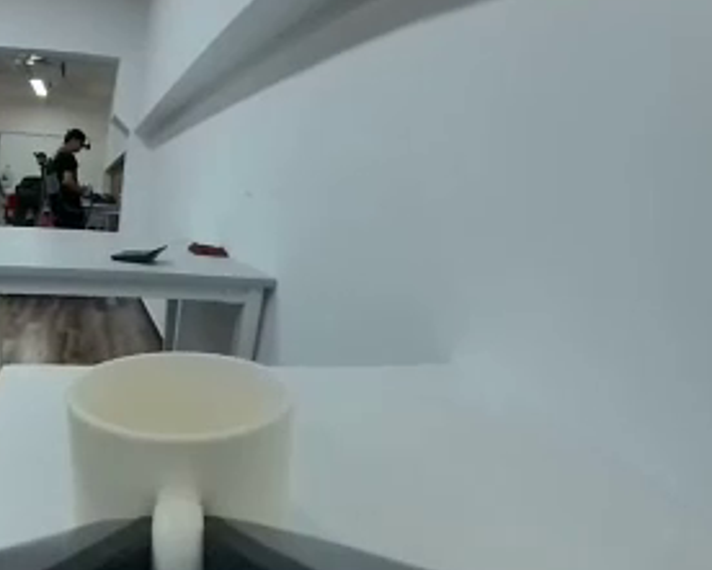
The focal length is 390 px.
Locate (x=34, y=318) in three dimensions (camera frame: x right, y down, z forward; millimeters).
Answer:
(-2043, 183, 1908)

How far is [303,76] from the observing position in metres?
1.00

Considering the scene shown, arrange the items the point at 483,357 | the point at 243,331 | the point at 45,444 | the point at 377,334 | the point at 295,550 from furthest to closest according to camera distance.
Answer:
1. the point at 243,331
2. the point at 377,334
3. the point at 483,357
4. the point at 45,444
5. the point at 295,550

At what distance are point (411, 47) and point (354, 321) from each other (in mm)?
520

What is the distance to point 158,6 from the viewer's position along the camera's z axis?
86.63 inches

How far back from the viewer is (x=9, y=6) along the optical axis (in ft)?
6.25

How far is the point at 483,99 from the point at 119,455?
2.136 feet

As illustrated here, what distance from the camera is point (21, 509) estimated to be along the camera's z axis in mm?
133

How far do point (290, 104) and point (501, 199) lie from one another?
2.345ft

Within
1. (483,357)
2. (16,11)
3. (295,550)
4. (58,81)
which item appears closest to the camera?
(295,550)

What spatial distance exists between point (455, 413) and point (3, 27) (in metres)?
3.81

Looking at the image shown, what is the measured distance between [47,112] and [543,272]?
4.59m

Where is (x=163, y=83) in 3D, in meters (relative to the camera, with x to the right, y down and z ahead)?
(-0.941, -1.136, 1.822)

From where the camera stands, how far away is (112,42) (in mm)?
2523

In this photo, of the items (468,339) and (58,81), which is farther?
(58,81)

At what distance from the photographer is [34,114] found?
2976mm

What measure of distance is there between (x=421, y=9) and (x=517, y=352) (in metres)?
0.60

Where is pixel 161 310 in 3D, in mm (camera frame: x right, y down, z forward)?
(-1140, 142, 2107)

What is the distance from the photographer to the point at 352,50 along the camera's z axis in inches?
33.11

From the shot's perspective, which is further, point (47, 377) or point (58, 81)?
point (58, 81)

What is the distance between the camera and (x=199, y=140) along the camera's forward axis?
1.70m

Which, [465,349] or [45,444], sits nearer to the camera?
[45,444]

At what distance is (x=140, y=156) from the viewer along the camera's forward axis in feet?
8.91
